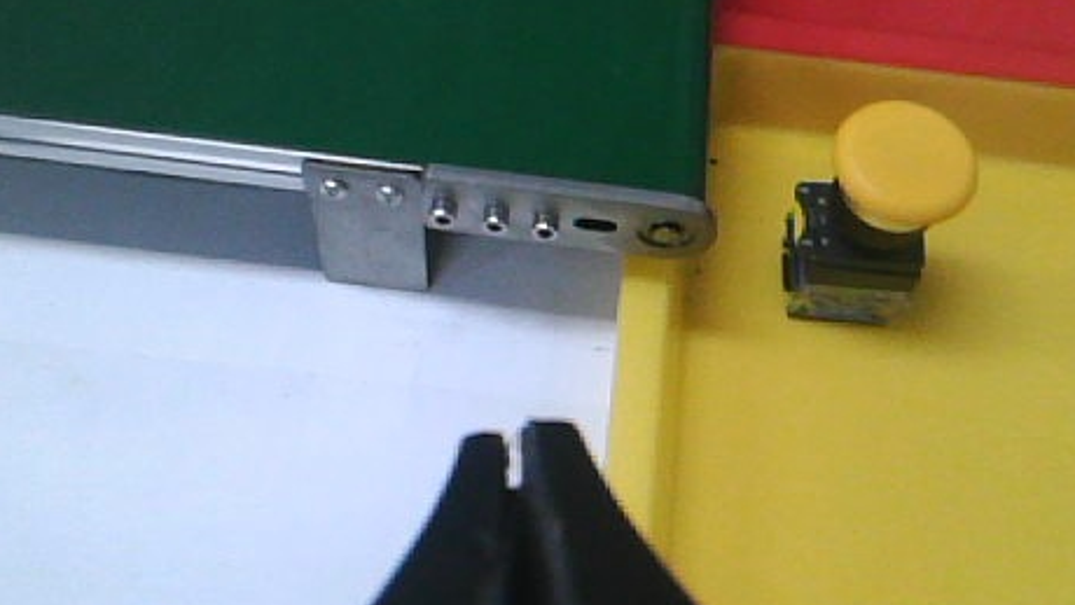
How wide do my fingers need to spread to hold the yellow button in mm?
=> 37 mm
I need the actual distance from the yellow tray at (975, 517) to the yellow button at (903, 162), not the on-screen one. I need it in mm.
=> 109 mm
